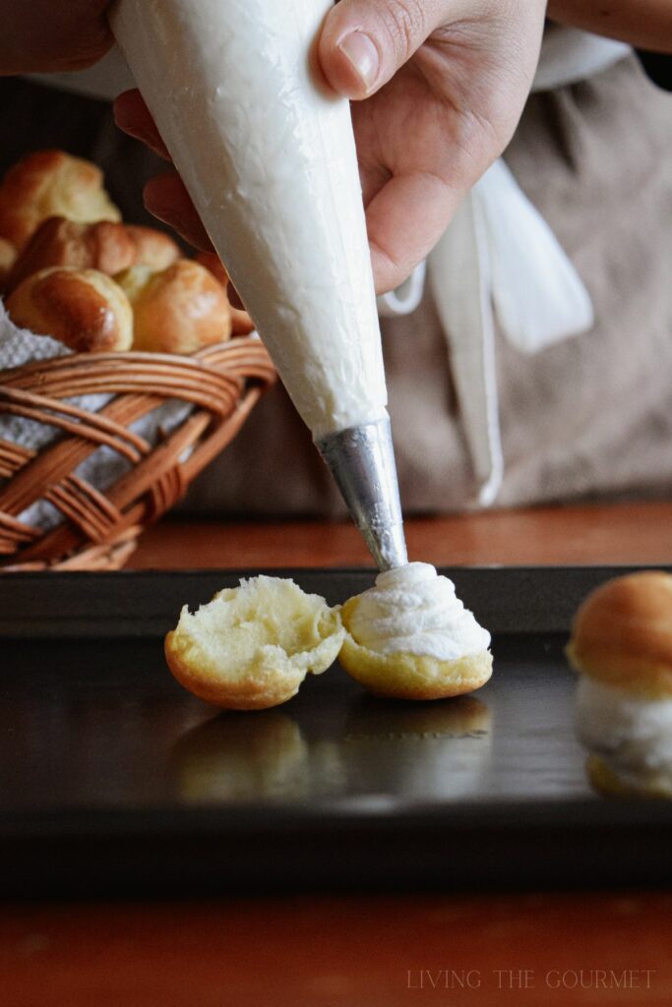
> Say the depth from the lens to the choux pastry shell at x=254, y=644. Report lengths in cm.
49.7
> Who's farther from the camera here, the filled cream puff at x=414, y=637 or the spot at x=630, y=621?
filled cream puff at x=414, y=637
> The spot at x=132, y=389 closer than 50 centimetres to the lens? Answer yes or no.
No
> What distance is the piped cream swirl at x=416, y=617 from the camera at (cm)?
49.3
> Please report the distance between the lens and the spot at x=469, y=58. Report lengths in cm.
59.6
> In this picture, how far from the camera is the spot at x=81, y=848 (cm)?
38.6
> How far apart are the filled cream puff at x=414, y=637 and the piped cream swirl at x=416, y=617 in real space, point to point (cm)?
0.7
